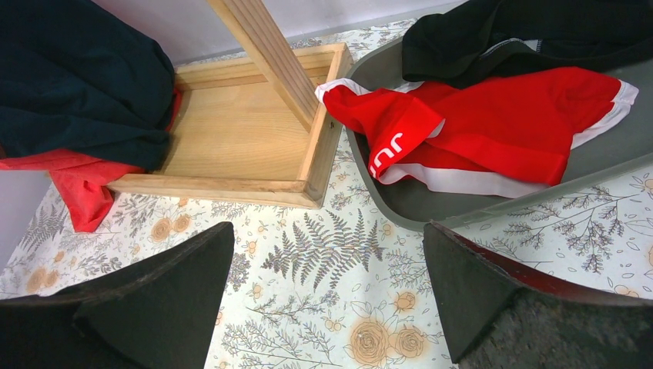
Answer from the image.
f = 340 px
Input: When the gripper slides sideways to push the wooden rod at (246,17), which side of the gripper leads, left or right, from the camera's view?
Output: left
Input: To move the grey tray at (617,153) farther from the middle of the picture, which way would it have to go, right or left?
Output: right
